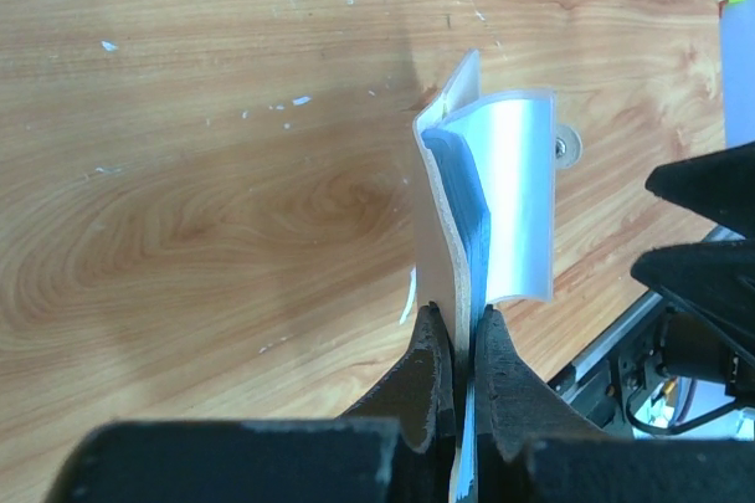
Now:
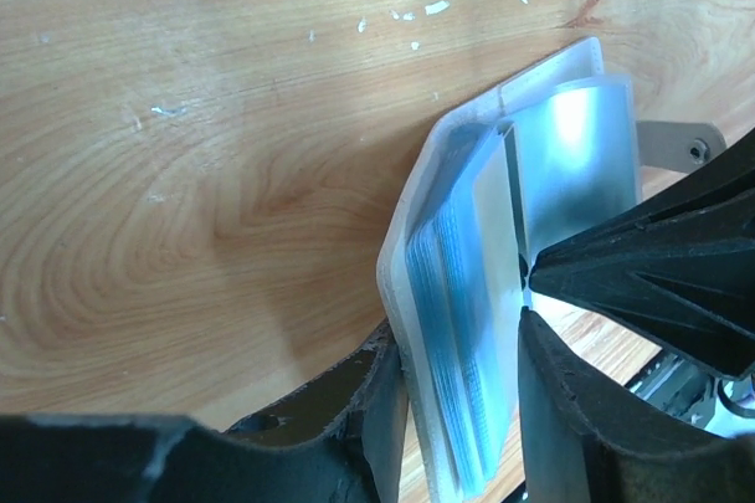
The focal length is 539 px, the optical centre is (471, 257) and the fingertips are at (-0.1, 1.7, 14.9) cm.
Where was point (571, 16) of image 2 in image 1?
[413, 102]
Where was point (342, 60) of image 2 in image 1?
[231, 136]
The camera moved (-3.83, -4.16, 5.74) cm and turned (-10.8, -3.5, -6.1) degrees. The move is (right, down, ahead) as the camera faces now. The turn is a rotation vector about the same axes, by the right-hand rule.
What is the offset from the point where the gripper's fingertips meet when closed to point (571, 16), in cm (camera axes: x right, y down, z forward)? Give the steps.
In image 1: (413, 102)
Lens distortion: small
Without the rotation = (413, 102) rotated by (10.8, 3.5, 6.1) degrees = (467, -19)
Shift in x = 467 - 571 = -104 px
Pixels from centre = 467 - 471 = -4 px
Depth = (focal length * move right - pixels from centre * move ahead) / shift = (539 * (-3.83) - (-4) * 5.74) / (-104) = (-2064.37 - (-22.96)) / (-104) = -2041.41 / (-104) = 19.6 cm
Right of the camera = (x - centre x) * depth / focal length = (571 - 471) * 19.6 / 539 = 3.6 cm
Down from the camera = (y - centre y) * depth / focal length = (16 - 257) * 19.6 / 539 = -8.8 cm
From the fingertips = (right, down, depth) - fingertips = (3.6, -8.8, 19.6) - (-0.1, 1.7, 14.9) = (3.7, -10.5, 4.7) cm
Between the fingers? no
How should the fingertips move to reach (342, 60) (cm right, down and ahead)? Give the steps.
In image 1: (231, 136)
Lens distortion: small
Without the rotation = (231, 136) rotated by (10.8, 3.5, 6.1) degrees = (275, 3)
Shift in x = 275 - 342 = -67 px
Pixels from centre = 275 - 471 = -196 px
Depth = (focal length * move right - pixels from centre * move ahead) / shift = (539 * (-3.83) - (-196) * 5.74) / (-67) = (-2064.37 - (-1125.04)) / (-67) = -939.33 / (-67) = 14.0 cm
Right of the camera = (x - centre x) * depth / focal length = (342 - 471) * 14.0 / 539 = -3.4 cm
Down from the camera = (y - centre y) * depth / focal length = (60 - 257) * 14.0 / 539 = -5.1 cm
From the fingertips = (right, down, depth) - fingertips = (-3.4, -5.1, 14.0) - (-0.1, 1.7, 14.9) = (-3.3, -6.8, -0.9) cm
Between the fingers? no
